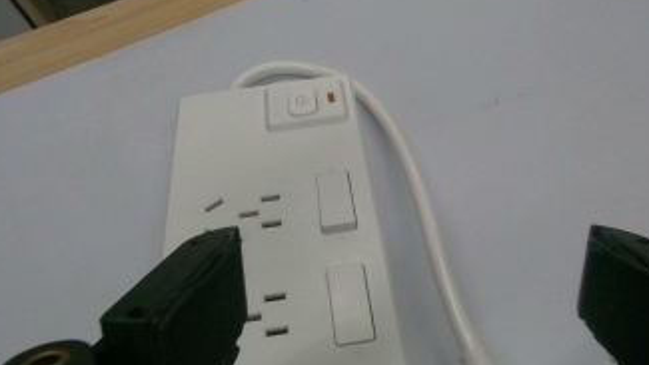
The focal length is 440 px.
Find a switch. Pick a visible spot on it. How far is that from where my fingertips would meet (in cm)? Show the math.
Where the fingertips would meet: pixel (402, 254), depth ≈ 11.4 cm
Switch: pixel (346, 276), depth ≈ 16.0 cm
Forward = object depth − fingertip depth = 16.0 − 11.4 = 4.6 cm
Right of the fingertips ≈ -1.7 cm
Down from the fingertips ≈ 1.1 cm
Total distance = √(forward² + right² + down²) = √(4.6² + (-1.7)² + 1.1²) = 5.0 cm
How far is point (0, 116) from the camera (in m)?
0.245
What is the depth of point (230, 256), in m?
0.089
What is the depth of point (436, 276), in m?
0.167
